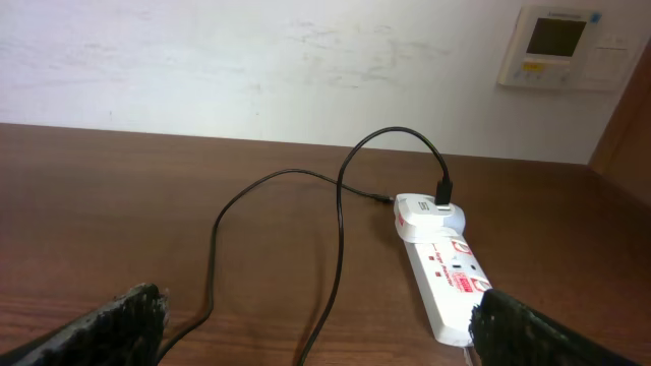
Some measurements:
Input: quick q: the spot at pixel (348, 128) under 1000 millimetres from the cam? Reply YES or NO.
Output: YES
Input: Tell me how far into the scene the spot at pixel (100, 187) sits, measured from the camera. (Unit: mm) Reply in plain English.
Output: 442 millimetres.
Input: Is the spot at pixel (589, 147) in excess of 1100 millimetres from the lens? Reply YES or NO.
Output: NO
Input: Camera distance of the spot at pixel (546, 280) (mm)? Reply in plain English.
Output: It's 359 millimetres away.
